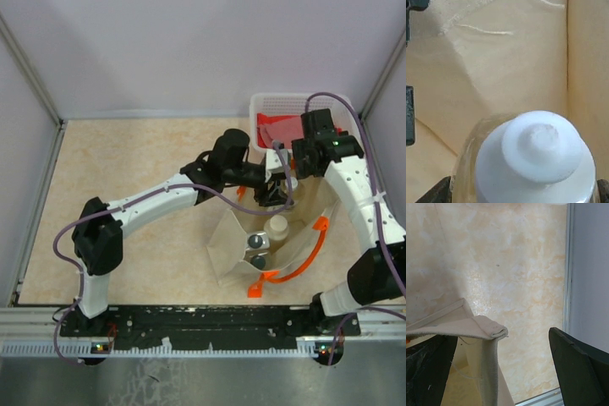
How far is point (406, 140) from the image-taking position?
13.8 cm

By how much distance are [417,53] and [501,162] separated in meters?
0.100

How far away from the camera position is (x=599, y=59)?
0.195 m

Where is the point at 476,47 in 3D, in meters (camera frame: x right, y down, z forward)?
(-0.015, -0.026, 0.187)

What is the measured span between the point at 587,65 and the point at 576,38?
0.016m

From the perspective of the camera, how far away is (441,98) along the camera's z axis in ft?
0.693

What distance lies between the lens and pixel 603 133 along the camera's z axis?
0.230 meters

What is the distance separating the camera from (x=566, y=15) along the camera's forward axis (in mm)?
199

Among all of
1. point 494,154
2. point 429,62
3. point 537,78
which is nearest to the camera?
point 494,154

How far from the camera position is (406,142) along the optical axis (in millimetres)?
138

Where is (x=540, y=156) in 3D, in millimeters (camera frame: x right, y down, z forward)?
(9, 14, 96)

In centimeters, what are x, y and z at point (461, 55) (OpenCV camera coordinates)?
(-2.2, -2.2, 18.6)

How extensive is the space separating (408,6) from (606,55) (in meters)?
0.106

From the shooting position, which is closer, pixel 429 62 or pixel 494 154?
pixel 494 154

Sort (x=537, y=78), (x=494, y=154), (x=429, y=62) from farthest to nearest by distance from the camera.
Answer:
1. (x=537, y=78)
2. (x=429, y=62)
3. (x=494, y=154)

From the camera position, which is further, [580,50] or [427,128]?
[427,128]

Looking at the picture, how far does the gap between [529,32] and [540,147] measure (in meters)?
0.109

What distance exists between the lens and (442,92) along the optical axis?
8.16 inches

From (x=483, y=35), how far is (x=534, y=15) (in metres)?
0.028

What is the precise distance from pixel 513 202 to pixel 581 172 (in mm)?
22

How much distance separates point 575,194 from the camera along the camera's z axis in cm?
10.1

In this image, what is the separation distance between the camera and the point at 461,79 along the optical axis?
0.200 m

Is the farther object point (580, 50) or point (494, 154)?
point (580, 50)
